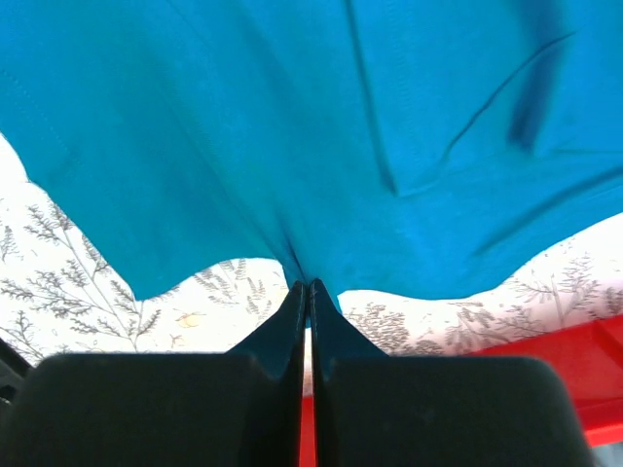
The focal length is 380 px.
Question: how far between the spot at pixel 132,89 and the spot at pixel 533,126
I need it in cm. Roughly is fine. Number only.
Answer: 17

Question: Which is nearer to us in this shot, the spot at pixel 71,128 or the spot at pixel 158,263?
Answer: spot at pixel 71,128

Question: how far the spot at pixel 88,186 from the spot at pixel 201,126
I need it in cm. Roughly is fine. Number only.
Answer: 6

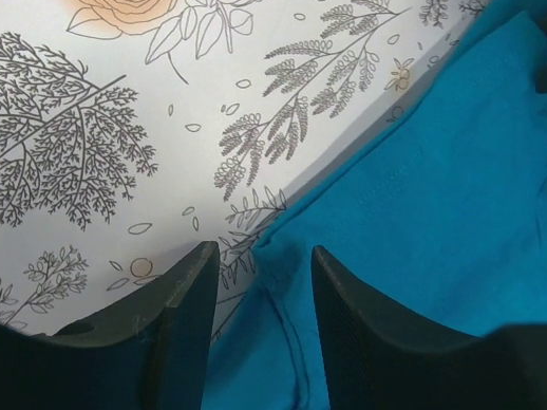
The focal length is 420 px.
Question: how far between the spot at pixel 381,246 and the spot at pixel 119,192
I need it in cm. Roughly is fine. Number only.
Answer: 11

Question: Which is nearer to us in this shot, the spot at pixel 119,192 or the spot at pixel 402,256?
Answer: spot at pixel 119,192

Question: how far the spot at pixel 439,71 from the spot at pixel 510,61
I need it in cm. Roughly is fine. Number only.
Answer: 3

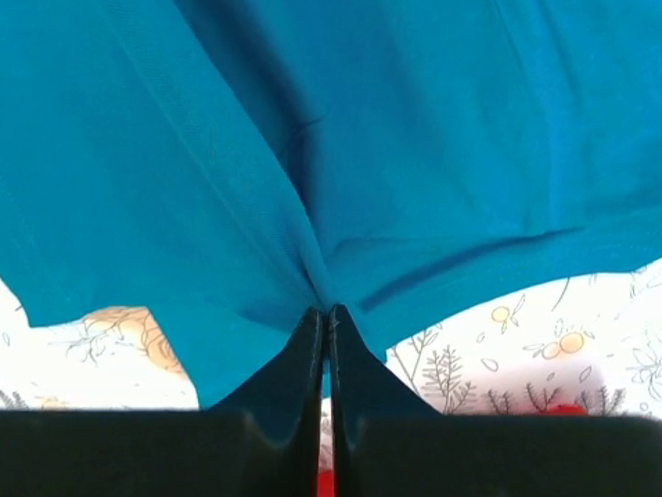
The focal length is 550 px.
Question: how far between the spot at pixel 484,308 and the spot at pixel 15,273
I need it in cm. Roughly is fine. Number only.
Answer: 19

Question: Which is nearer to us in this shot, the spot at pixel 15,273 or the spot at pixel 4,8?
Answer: spot at pixel 4,8

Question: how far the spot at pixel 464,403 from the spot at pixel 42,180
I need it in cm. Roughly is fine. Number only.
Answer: 21

